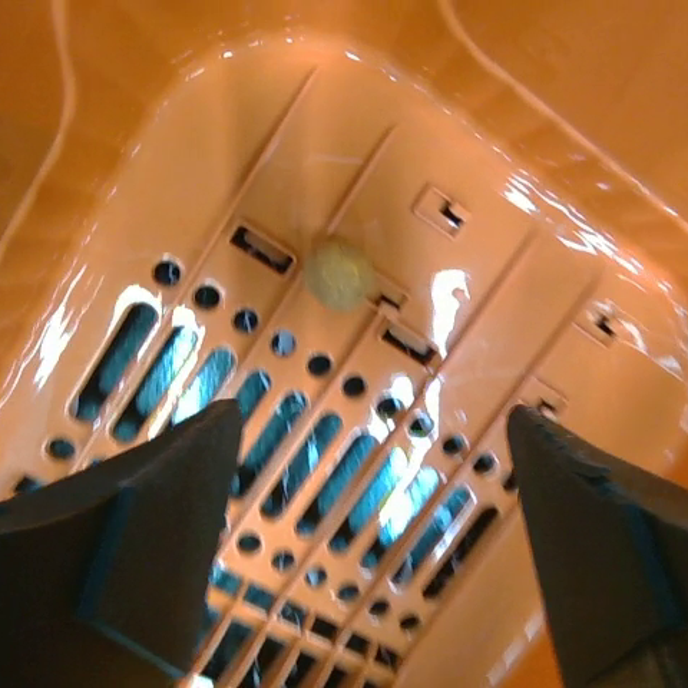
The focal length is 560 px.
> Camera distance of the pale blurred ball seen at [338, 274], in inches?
Roughly 7.7 in.
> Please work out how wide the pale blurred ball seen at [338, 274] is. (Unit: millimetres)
26 mm, roughly.
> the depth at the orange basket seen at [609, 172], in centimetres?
It's roughly 19.4 cm from the lens.
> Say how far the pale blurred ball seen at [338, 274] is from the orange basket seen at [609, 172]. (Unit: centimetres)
The distance is about 10.1 cm.
